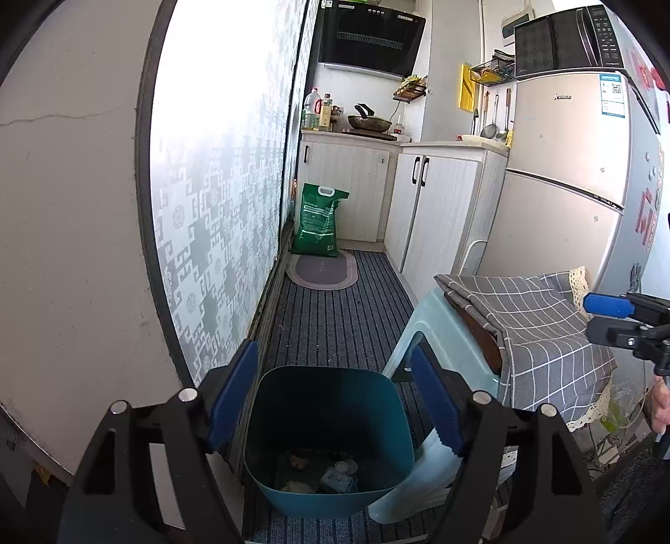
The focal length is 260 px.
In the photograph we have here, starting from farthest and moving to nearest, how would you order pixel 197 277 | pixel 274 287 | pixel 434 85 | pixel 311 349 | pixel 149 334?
pixel 434 85 → pixel 274 287 → pixel 311 349 → pixel 197 277 → pixel 149 334

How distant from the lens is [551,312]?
32.0cm

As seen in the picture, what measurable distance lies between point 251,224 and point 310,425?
0.485 m

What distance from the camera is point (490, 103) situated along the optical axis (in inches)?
42.82

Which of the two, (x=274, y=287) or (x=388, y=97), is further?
(x=388, y=97)

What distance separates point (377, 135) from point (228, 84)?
1.285 metres

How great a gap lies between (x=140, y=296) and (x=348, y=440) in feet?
1.723

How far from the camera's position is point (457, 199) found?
74.9 centimetres

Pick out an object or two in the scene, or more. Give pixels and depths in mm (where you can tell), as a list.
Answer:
- teal bin [323,373]: 410 mm
- fridge [565,188]
- green bag [318,222]: 1450 mm
- pale green plastic stool [423,318]: 403 mm

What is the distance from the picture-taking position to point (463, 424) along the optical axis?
6.4 centimetres

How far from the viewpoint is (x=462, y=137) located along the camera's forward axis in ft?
2.426

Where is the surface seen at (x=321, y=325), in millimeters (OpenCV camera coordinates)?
(-42, 180, 953)

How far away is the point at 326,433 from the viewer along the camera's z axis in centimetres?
48.8

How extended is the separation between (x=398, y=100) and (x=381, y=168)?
0.744 m

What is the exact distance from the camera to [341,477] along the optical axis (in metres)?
0.423

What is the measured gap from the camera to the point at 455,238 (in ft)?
2.501

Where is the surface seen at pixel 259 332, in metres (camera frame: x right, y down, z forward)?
(-0.216, 0.162, 0.730)

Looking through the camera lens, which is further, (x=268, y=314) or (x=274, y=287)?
(x=274, y=287)
